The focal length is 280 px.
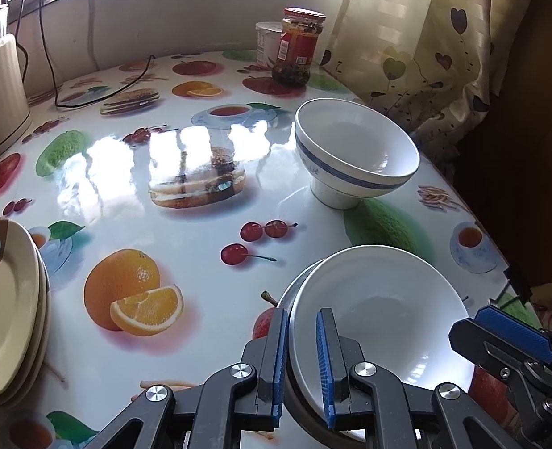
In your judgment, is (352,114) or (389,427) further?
(352,114)

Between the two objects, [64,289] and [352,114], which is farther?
[352,114]

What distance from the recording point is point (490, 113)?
68.1 centimetres

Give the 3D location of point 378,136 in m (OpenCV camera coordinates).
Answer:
(0.097, -0.086, 0.243)

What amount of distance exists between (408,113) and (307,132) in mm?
446

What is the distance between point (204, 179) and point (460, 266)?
269 mm

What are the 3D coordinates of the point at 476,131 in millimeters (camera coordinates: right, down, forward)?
(699, -353, 744)

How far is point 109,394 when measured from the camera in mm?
127

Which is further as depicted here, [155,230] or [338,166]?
[155,230]

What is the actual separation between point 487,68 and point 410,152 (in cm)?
42.7

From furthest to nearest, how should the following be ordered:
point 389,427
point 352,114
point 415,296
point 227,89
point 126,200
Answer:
point 227,89
point 352,114
point 126,200
point 415,296
point 389,427

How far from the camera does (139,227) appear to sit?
209 mm

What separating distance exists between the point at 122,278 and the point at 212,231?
0.082 metres

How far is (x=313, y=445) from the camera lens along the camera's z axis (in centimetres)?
12.7

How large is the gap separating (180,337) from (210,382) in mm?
107

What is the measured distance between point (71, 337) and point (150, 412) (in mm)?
149

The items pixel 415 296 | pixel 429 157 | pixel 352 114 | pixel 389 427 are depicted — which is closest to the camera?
pixel 389 427

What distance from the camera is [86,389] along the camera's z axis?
12.4cm

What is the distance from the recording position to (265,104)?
0.365m

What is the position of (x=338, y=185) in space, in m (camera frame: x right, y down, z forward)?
(0.047, -0.030, 0.203)

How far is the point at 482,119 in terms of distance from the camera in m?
0.474

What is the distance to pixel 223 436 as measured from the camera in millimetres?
48

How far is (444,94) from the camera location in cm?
51.3
